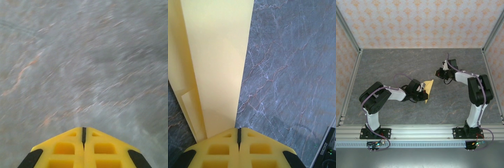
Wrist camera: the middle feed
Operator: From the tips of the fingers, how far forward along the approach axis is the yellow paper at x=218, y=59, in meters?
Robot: 0.005 meters
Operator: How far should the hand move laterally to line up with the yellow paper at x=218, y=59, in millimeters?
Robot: Left 11 millimeters
